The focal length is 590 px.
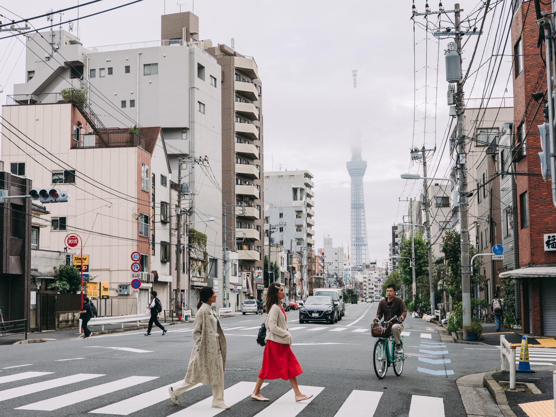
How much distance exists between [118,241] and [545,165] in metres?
40.1

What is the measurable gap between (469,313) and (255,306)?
38629 millimetres

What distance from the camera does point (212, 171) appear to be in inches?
2668

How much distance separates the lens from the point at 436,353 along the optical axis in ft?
58.4

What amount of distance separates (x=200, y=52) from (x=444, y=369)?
187 feet

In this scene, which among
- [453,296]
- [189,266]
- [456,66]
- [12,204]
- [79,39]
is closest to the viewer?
[456,66]

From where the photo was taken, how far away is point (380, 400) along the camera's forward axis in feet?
30.0

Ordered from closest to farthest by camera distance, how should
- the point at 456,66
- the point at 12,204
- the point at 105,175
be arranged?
1. the point at 456,66
2. the point at 12,204
3. the point at 105,175

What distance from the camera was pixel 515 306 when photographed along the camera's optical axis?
3046cm

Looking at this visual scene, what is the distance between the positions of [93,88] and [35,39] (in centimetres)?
960

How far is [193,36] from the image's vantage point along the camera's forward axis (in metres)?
72.1

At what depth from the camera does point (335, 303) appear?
124 feet

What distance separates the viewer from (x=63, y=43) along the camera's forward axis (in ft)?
212

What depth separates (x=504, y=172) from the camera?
2185cm

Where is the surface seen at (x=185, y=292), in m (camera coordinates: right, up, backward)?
(-8.20, -7.42, -52.68)

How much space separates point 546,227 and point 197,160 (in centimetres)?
3945

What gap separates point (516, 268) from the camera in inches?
1174

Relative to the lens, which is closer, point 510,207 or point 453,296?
point 510,207

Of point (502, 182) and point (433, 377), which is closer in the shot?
point (433, 377)

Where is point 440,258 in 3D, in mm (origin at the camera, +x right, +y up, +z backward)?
(17679, -5497, -64637)

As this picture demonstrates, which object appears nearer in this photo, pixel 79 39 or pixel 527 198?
pixel 527 198

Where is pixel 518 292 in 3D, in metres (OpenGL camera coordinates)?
(12.32, -4.29, -30.28)

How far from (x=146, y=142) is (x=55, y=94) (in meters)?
19.1
